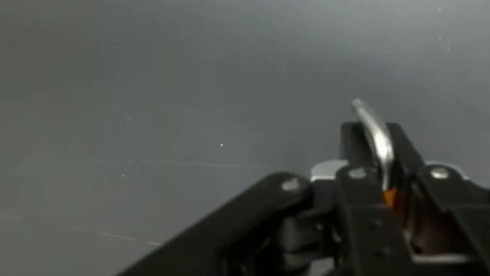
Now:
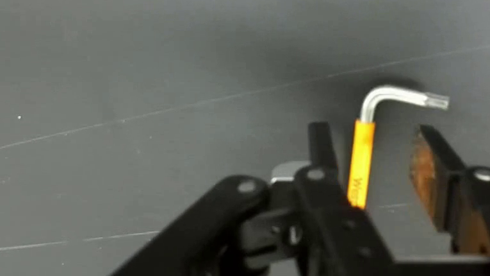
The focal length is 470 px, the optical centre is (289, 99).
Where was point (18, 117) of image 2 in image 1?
[222, 144]
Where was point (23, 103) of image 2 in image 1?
[231, 135]
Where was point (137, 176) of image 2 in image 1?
hidden
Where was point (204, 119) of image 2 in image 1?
hidden
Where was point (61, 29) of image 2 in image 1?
[285, 88]
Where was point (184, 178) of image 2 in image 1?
hidden
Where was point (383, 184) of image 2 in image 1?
out of view
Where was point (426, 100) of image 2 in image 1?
out of view
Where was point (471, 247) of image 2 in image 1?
on the gripper
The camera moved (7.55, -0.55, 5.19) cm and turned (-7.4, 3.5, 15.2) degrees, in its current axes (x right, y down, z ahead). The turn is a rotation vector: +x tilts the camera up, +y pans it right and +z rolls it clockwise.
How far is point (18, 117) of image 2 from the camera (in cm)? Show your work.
Same point in image 1: (222, 144)
Lens distortion: small
With the camera's turn undone = (222, 144) rotated by (7.4, -3.5, -15.2) degrees = (199, 104)
Parallax in x = 199 - 18 = 181 px
Pixels from centre = 199 - 289 = -90 px
Depth = (focal length · move right - pixels from centre · move ahead) / parallax = (470 · 7.55 - (-90) · 5.19) / 181 = (3548.5 - (-467.1)) / 181 = 4015.6 / 181 = 22.2 cm
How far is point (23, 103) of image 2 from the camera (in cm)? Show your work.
Same point in image 1: (231, 135)
Lens distortion: small
With the camera's turn undone = (231, 135) rotated by (7.4, -3.5, -15.2) degrees = (206, 93)
Parallax in x = 206 - 23 = 183 px
Pixels from centre = 206 - 289 = -83 px
Depth = (focal length · move right - pixels from centre · move ahead) / parallax = (470 · 7.55 - (-83) · 5.19) / 183 = (3548.5 - (-430.77)) / 183 = 3979.27 / 183 = 21.7 cm
